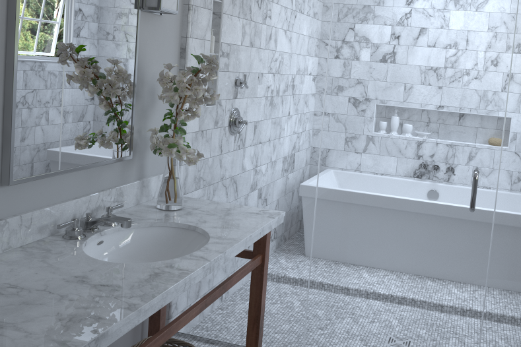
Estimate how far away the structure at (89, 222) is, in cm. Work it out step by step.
Opposite edges: (63, 237), (131, 220)
Physical span ≈ 26.9 cm
Span in the image = sqrt((131 - 63)^2 + (237 - 220)^2) = 70 px
Focal length ≈ 590 px
Distance = focal length * physical span / span in the image = 590 * 26.9 / 70 = 226.7 cm
